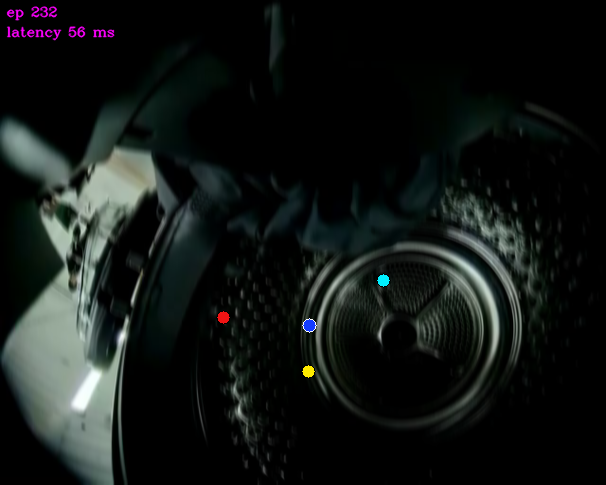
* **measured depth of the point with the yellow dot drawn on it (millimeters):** 338
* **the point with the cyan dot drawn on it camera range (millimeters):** 369
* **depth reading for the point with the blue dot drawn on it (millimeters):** 424
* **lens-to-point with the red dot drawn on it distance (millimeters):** 276
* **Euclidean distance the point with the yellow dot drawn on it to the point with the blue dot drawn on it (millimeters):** 144
